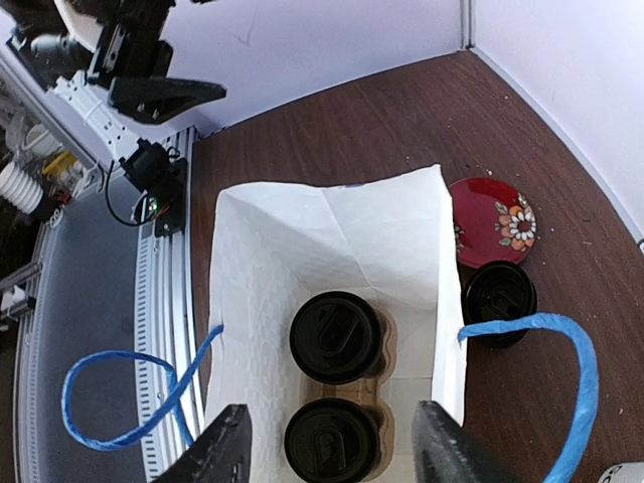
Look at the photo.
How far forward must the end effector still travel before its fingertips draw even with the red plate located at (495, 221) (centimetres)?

36.6 centimetres

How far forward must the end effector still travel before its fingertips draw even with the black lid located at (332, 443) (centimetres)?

10.8 centimetres

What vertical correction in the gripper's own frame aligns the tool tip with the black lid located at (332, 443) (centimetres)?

18.3 centimetres down

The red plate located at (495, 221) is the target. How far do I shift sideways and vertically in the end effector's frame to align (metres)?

0.242 metres to the right, then 0.073 metres down

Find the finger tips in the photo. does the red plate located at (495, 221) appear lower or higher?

higher

